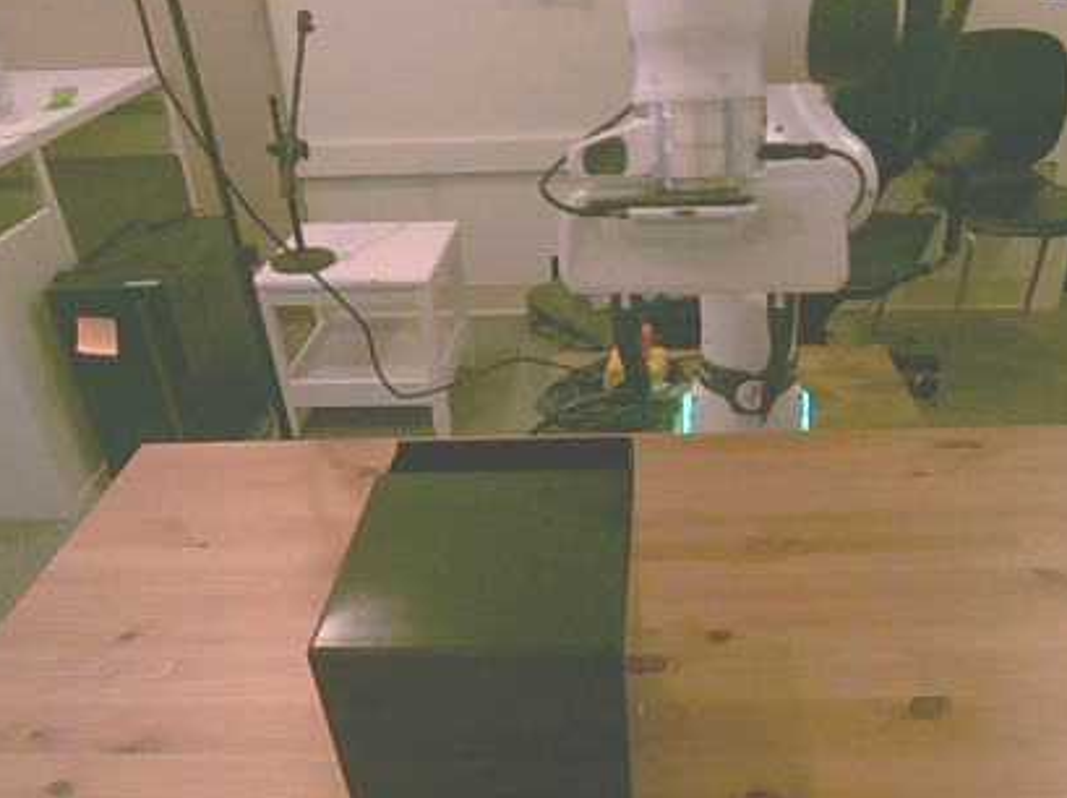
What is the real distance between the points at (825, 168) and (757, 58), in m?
0.081
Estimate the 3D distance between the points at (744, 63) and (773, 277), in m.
0.134
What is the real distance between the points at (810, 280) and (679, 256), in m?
0.089
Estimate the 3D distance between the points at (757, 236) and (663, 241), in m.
0.063
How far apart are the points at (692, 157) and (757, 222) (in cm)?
6.5
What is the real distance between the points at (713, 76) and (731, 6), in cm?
4.0
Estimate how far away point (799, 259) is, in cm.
67.5
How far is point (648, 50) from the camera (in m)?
0.632
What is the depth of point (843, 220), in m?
0.659
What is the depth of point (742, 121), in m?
0.636
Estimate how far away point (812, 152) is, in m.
0.659
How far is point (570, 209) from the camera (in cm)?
69.2
